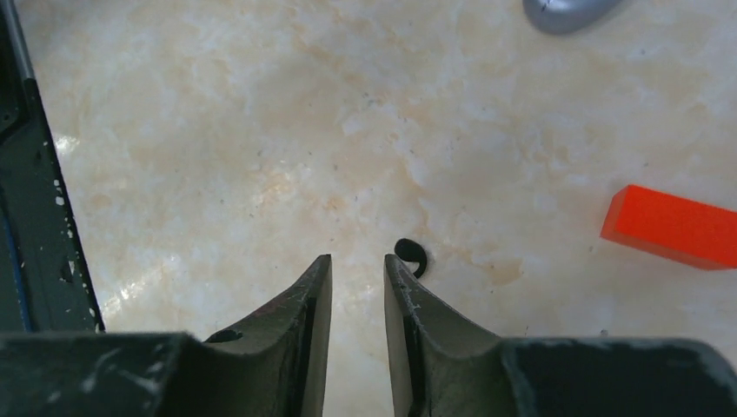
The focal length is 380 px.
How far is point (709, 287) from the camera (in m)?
0.184
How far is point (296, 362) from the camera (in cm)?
6.4
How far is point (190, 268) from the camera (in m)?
0.275
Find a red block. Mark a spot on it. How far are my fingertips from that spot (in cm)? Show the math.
Where the fingertips would meet: at (358, 263), depth ≈ 14.9 cm
Red block: at (681, 229), depth ≈ 17.1 cm
Forward = object depth − fingertip depth = 17.1 − 14.9 = 2.2 cm
Right of the fingertips ≈ 14.8 cm
Down from the fingertips ≈ -1.2 cm
Straight-line distance = √(forward² + right² + down²) = √(2.2² + 14.8² + (-1.2)²) = 15.0 cm
